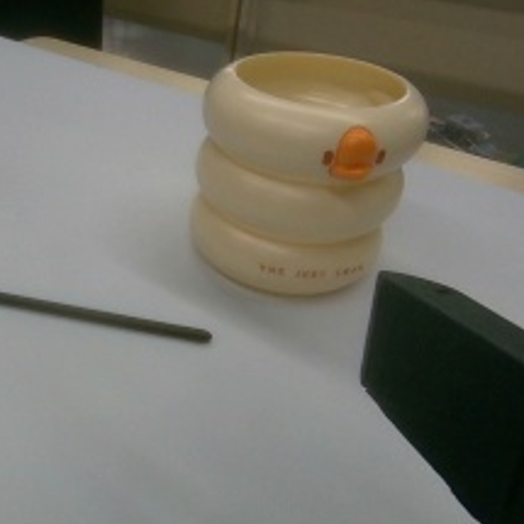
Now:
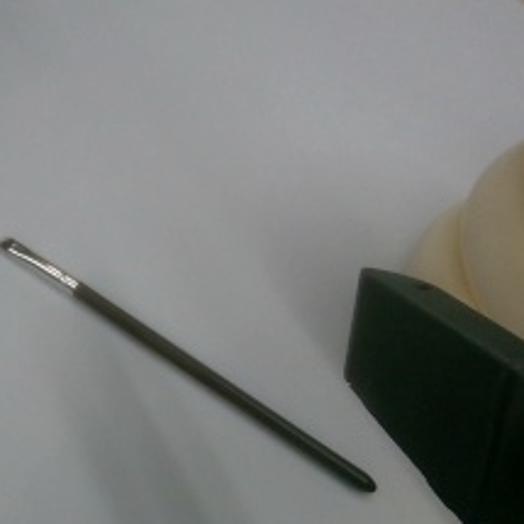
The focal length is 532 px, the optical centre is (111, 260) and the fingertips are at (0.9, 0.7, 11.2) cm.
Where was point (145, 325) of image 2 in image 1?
[39, 301]
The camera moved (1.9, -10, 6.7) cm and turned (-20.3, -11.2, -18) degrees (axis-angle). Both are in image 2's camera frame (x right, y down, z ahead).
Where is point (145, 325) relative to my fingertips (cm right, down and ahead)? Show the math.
In image 1: (39, 301)
Lens distortion: small
Without the rotation = (39, 301) rotated by (20.3, 11.2, 18) degrees = (163, 103)
Shift in y = 103 − 325 = -222 px
Pixels from centre = 103 − 260 = -157 px
Depth = (focal length × move down − pixels from centre × move ahead) / shift = (532 × (-10) − (-157) × 6.7) / (-222) = (-5320 − (-1051.9)) / (-222) = -4268.1 / (-222) = 19.2 cm
Right of the camera = (x − centre x) × depth / focal length = (145 − 111) × 19.2 / 532 = 1.2 cm
Down from the camera = (y − centre y) × depth / focal length = (325 − 260) × 19.2 / 532 = 2.3 cm
From the fingertips = (right, down, depth) − fingertips = (1.2, 2.3, 19.2) − (0.9, 0.7, 11.2) = (0.3, 1.6, 8.0) cm
If I closed now, would that point be between the fingertips? no
